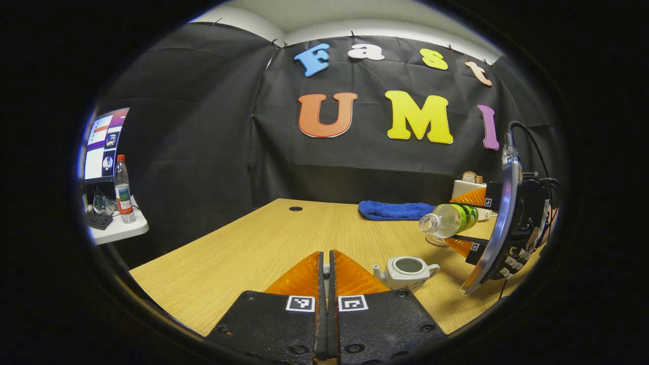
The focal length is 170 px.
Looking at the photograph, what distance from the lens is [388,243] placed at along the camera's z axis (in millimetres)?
310

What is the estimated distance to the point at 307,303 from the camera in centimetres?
6.1

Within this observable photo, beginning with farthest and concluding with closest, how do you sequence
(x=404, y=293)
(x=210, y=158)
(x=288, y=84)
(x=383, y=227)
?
1. (x=288, y=84)
2. (x=210, y=158)
3. (x=383, y=227)
4. (x=404, y=293)

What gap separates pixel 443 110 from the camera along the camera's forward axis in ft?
1.72

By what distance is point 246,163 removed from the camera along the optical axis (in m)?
0.75

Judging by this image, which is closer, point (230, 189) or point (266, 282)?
point (266, 282)

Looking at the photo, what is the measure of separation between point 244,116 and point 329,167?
0.55m

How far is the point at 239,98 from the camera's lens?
650 mm

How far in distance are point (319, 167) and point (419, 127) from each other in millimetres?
499

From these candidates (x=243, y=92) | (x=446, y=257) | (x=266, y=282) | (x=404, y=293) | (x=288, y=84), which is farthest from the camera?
(x=288, y=84)

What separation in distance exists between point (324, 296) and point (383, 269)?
187mm

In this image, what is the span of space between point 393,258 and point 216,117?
857mm

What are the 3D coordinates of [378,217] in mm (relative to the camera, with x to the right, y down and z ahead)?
(167, 116, 469)

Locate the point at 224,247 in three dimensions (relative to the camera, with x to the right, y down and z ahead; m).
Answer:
(-0.191, 0.137, 0.239)

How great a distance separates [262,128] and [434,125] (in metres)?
0.84

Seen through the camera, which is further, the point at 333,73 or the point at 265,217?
the point at 333,73

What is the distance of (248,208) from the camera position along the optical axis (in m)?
0.76

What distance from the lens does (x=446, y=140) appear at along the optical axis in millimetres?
541

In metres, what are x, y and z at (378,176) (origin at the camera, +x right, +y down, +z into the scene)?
(0.223, -0.037, 0.639)

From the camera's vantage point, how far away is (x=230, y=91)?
592 millimetres

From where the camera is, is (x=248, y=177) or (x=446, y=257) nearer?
(x=446, y=257)

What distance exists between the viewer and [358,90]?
659 millimetres

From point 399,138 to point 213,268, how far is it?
2.487 ft
